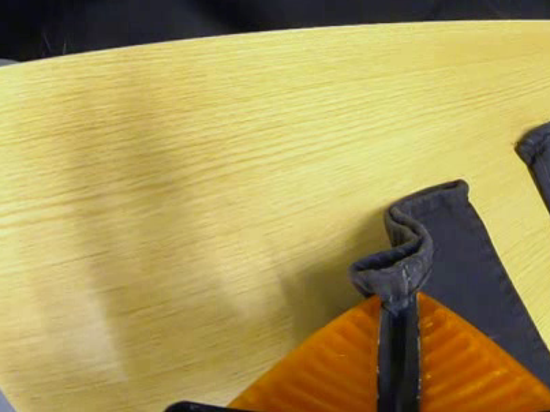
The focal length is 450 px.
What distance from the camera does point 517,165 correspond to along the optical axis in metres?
0.287

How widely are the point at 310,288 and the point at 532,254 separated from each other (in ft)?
0.547

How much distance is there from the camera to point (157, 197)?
0.199m

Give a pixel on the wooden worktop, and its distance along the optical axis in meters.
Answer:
(153, 175), 0.202 meters

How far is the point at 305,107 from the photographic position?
0.241 metres

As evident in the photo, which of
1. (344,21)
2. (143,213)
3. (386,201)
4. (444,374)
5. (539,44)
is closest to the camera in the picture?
(444,374)

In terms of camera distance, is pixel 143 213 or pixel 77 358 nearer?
pixel 77 358

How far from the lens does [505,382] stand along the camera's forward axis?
0.299 ft

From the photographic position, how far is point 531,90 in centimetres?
32.5

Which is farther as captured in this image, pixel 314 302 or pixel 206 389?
pixel 314 302

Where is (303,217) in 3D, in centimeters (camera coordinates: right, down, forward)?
(1.4, 0.7, 22.1)

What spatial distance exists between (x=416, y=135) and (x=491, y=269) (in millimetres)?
109

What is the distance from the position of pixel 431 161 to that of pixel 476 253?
0.236 ft

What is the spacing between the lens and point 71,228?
0.182 meters

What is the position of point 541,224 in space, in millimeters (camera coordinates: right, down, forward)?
(189, 22, 275)

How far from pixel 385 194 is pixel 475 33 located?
0.213 m

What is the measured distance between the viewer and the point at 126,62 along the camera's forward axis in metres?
0.211

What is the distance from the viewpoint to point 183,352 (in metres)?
0.181
